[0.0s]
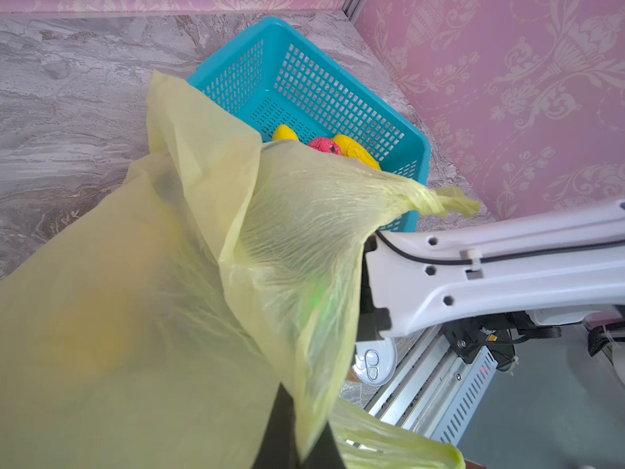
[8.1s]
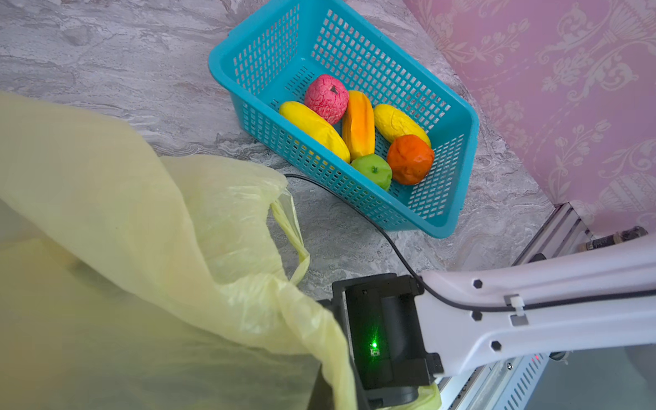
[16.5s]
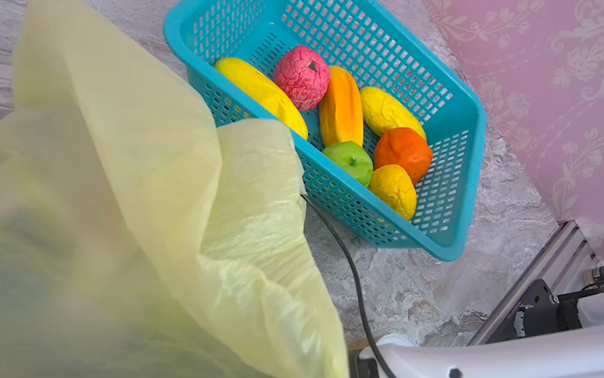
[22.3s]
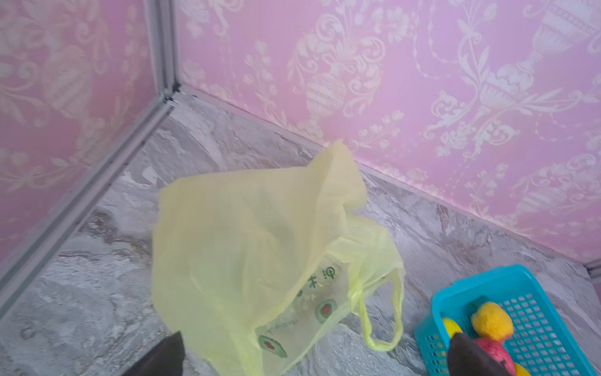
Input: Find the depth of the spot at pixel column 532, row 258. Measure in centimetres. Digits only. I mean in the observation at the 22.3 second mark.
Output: 65.4
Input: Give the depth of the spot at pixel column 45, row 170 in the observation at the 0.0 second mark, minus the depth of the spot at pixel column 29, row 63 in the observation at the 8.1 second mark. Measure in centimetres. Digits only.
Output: -4.7
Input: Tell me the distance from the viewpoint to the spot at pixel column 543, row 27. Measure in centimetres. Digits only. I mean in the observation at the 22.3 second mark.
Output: 38.6
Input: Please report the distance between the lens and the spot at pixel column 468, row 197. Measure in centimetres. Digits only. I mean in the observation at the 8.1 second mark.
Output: 54.1
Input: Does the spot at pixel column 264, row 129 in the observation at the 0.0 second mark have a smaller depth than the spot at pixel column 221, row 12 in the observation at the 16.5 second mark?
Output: No.
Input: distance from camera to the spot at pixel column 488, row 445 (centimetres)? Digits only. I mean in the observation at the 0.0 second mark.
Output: 44.2
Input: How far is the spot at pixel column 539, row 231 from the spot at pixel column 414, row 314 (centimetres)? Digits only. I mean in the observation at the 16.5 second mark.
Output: 36.4
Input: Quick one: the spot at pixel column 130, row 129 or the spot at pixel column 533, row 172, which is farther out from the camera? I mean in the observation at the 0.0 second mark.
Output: spot at pixel column 533, row 172
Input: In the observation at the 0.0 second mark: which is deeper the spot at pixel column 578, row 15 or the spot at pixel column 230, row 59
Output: spot at pixel column 578, row 15
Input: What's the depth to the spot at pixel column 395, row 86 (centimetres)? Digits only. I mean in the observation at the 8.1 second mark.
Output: 48.6
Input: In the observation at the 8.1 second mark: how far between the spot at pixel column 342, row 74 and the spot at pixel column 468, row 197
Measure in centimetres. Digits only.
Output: 32.6
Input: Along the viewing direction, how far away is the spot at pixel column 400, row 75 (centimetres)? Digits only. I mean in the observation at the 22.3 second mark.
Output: 49.1
